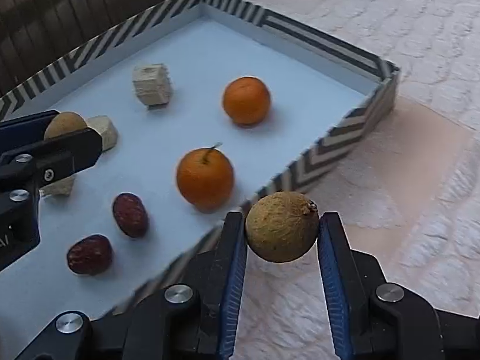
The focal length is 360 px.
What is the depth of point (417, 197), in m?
0.195
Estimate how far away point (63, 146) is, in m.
0.139
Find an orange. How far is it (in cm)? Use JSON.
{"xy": [247, 100], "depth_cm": 22.9}
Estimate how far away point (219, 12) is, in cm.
33.0
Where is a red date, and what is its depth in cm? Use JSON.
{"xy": [90, 255], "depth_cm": 16.6}
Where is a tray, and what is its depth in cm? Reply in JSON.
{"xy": [329, 87], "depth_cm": 26.5}
